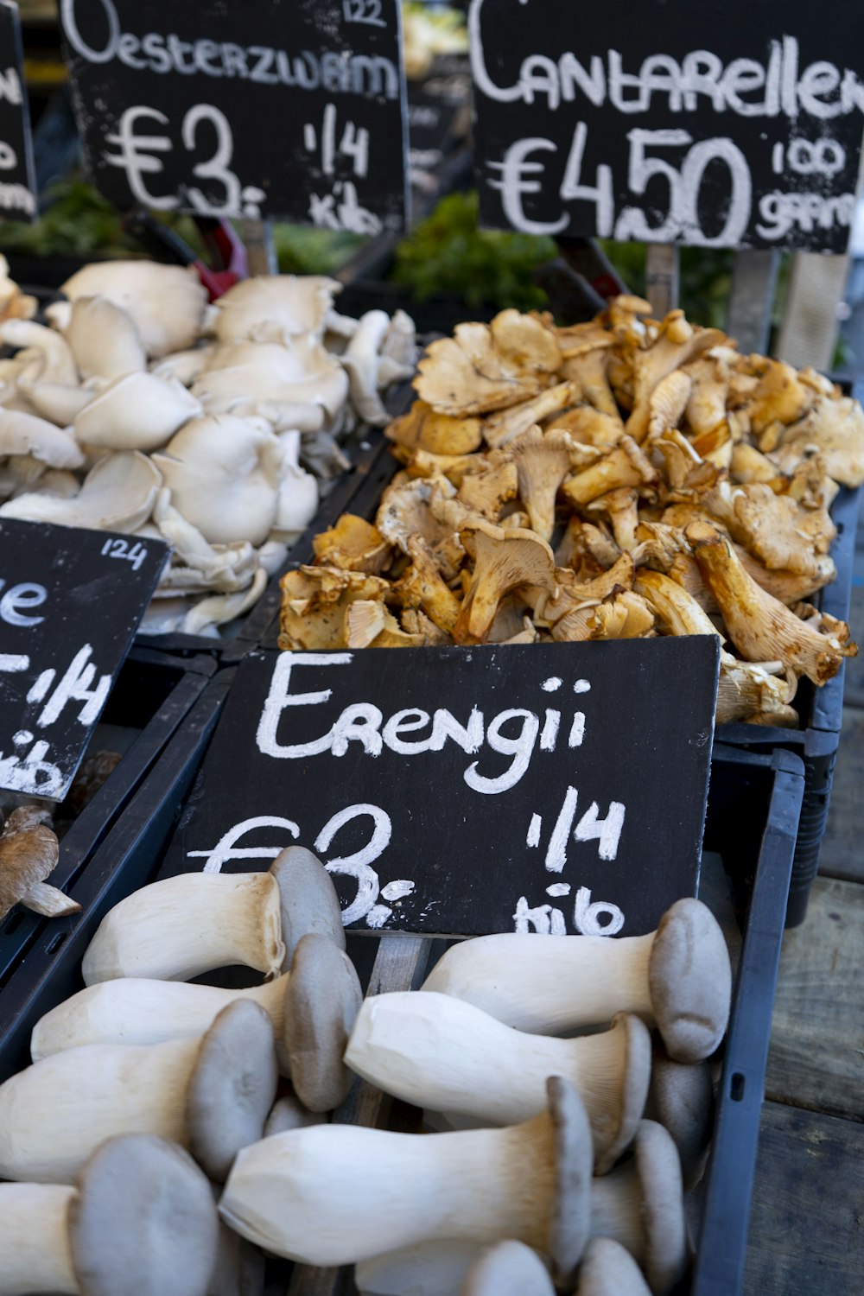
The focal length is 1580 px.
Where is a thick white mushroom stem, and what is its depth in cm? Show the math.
Location: (390, 1189)
Edge pixels: (219, 1204), (553, 1181)
Apparent size = √((553 - 219)² + (1204 - 1181)²) = 335 px
Actual size ≈ 11.2 cm
Distance = focal length × actual size / apparent size = 1580 × 11.2 / 335 = 52.8 cm
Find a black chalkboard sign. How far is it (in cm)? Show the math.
Location: (470, 780)
Edge pixels: (199, 784), (708, 777)
Apparent size = √((708 - 199)² + (784 - 777)²) = 509 px
Actual size ≈ 22.1 cm
Distance = focal length × actual size / apparent size = 1580 × 22.1 / 509 = 68.6 cm
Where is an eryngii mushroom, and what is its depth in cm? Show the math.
Location: (199, 1007)
Edge pixels: (41, 1018), (354, 1018)
Apparent size = 354 - 41 = 313 px
Actual size ≈ 11.6 cm
Distance = focal length × actual size / apparent size = 1580 × 11.6 / 313 = 58.6 cm
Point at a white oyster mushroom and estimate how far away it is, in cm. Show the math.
Location: (275, 381)
Edge pixels: (200, 376), (347, 386)
Apparent size = √((347 - 200)² + (386 - 376)²) = 147 px
Actual size ≈ 8.7 cm
Distance = focal length × actual size / apparent size = 1580 × 8.7 / 147 = 93.5 cm
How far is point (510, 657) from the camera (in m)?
0.721
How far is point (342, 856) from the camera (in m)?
0.676
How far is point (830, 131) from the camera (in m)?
0.886
